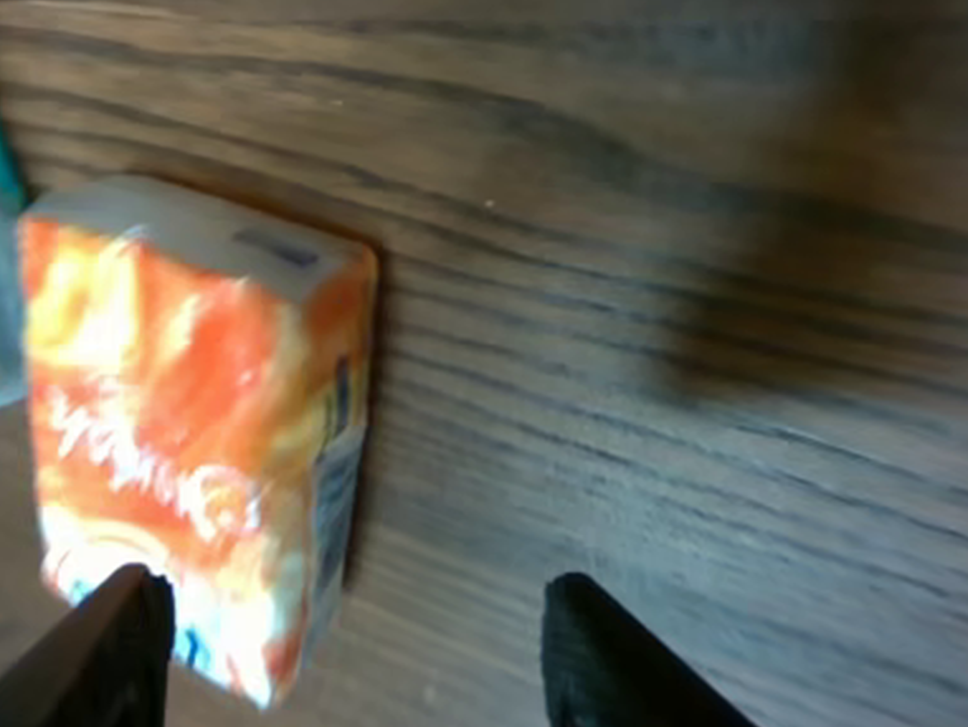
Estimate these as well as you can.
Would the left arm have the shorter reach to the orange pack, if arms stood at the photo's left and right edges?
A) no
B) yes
B
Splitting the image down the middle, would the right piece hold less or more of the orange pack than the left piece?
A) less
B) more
A
